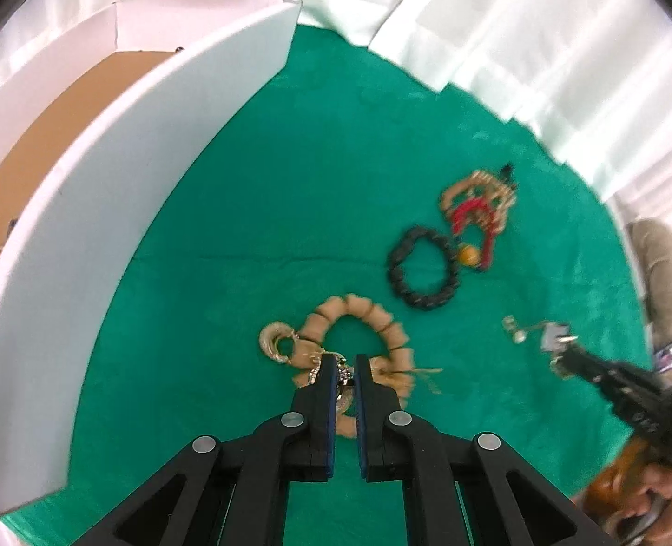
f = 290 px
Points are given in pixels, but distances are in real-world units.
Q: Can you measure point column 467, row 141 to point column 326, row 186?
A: 247 mm
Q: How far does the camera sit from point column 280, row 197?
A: 221 mm
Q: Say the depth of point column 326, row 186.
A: 238 mm
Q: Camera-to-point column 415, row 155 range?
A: 292 mm
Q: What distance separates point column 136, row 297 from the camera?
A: 161 mm
